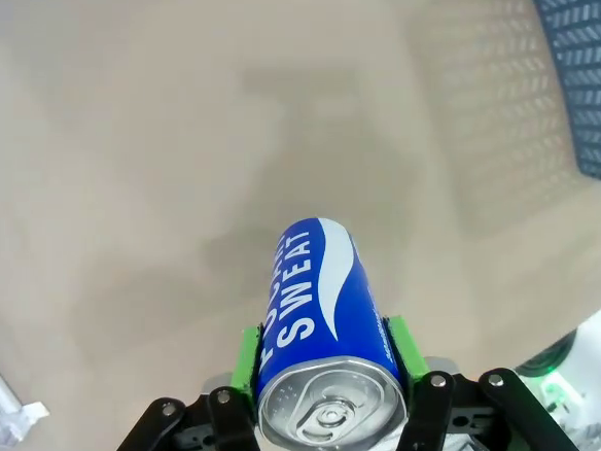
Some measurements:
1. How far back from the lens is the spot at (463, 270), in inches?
11.3 in
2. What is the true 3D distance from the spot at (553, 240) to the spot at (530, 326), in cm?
8.9 cm
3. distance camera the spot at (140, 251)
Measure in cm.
25.5 cm
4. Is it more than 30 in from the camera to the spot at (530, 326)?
Nope
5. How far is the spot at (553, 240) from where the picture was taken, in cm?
29.0 cm
